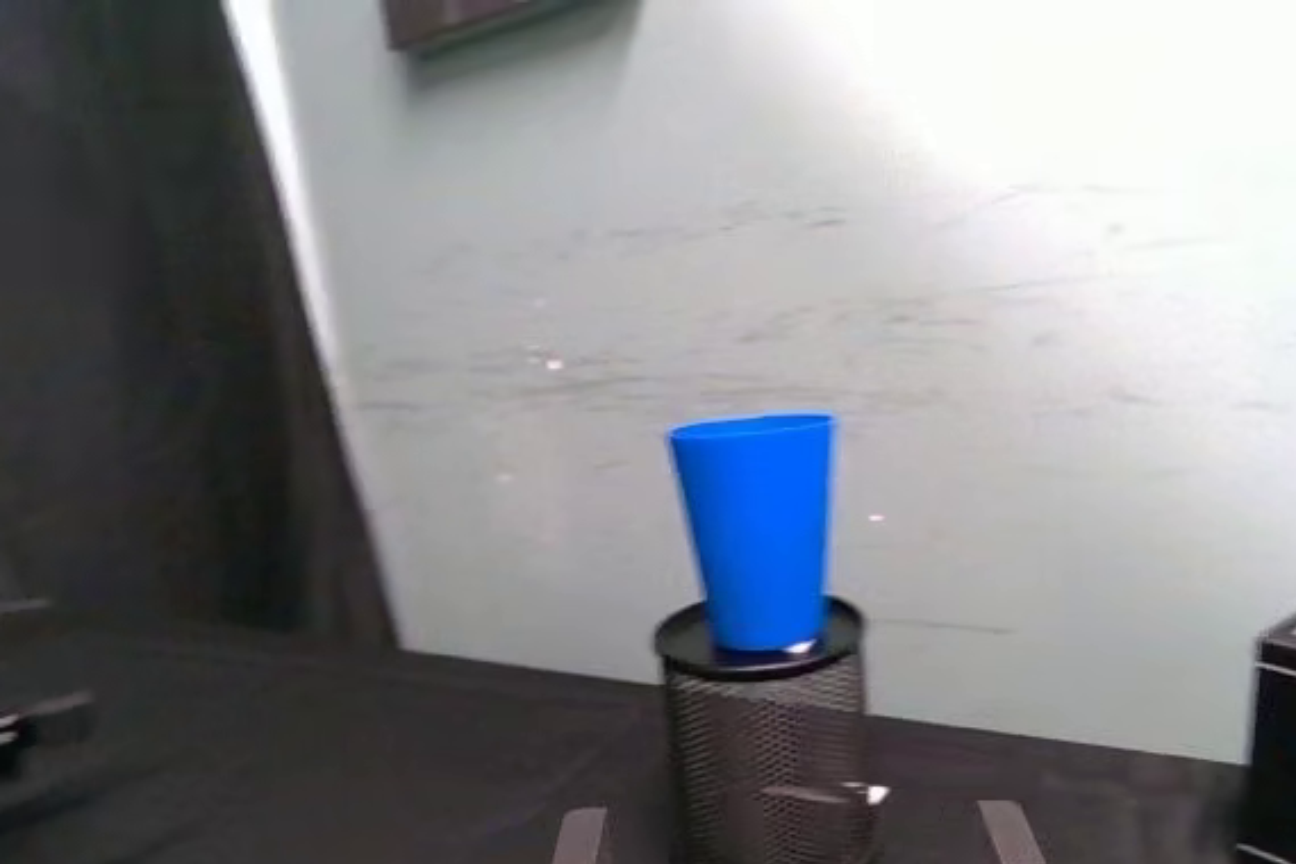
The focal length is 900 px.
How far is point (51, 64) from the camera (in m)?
0.762
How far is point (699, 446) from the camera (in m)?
0.312
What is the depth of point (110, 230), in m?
0.805
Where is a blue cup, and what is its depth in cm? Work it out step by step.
Pixel: (756, 476)
Endpoints: (695, 540), (828, 527)
Size in the image = sqrt((828 - 695)^2 + (540 - 527)^2) = 134 px
Real size ≈ 4.9 cm
Distance from the camera = focal length * real size / size in the image = 900 * 4.9 / 134 = 32.9 cm
